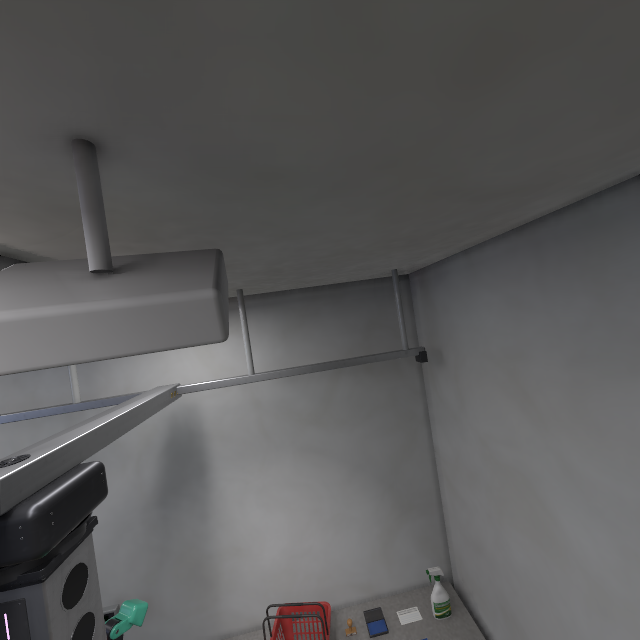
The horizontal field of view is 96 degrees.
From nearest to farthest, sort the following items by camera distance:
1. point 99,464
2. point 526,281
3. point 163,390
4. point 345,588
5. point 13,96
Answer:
point 13,96, point 99,464, point 526,281, point 163,390, point 345,588

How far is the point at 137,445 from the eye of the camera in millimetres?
1663

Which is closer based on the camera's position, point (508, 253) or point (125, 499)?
point (508, 253)

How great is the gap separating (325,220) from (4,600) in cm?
102.6

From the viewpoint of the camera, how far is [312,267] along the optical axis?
3.827ft

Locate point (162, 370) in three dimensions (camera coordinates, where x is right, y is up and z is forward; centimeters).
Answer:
(-92.4, -29.6, 168.6)

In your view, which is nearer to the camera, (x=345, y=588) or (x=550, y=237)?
(x=550, y=237)

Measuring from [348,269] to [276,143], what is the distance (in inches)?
39.96

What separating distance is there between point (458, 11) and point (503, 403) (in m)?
1.274

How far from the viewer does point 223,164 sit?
37.4 cm

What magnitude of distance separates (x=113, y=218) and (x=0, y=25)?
326mm

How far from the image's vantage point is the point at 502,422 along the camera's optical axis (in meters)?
1.185

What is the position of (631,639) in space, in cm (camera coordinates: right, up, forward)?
(86.3, -88.5, 79.6)

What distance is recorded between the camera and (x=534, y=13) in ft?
0.756

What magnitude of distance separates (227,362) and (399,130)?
62.83 inches

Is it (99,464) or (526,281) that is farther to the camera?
(526,281)

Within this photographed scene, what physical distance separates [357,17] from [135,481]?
2.149 metres

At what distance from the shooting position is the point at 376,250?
3.353 ft

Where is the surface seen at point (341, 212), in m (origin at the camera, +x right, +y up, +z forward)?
(0.045, 0.226, 0.604)

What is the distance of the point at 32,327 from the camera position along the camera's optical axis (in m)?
0.236

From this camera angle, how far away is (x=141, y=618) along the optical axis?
90.0 centimetres

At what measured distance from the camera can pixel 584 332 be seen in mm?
803

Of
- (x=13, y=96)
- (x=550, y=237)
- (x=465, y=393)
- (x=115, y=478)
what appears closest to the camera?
(x=13, y=96)
